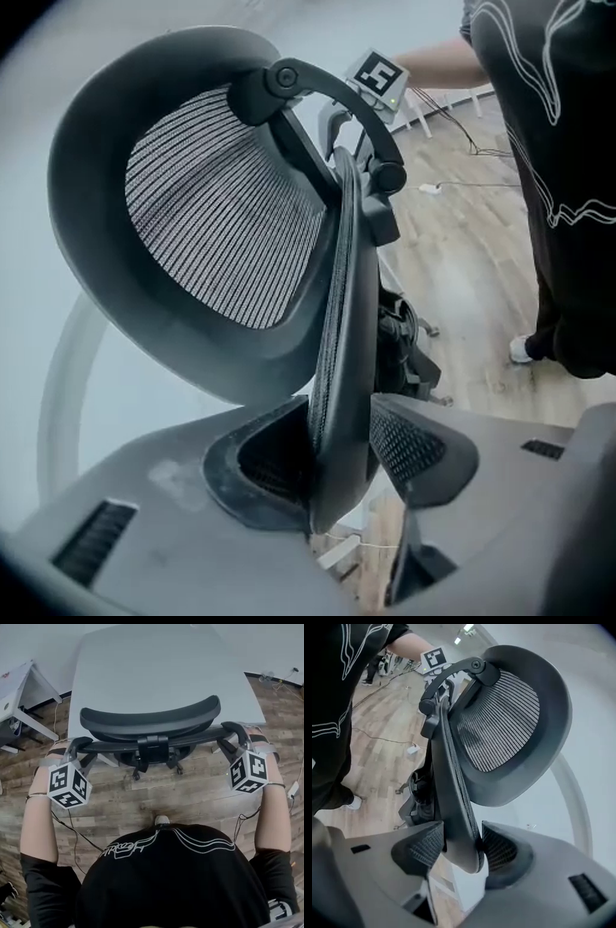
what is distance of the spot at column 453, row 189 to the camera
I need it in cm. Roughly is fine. 111 centimeters.
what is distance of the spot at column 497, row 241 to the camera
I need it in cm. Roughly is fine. 74 centimeters.
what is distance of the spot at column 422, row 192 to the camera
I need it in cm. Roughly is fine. 136 centimeters.
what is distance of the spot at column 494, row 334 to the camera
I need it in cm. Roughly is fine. 64 centimeters.
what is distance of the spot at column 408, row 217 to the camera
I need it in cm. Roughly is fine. 138 centimeters.
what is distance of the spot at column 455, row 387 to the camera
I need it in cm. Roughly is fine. 71 centimeters.
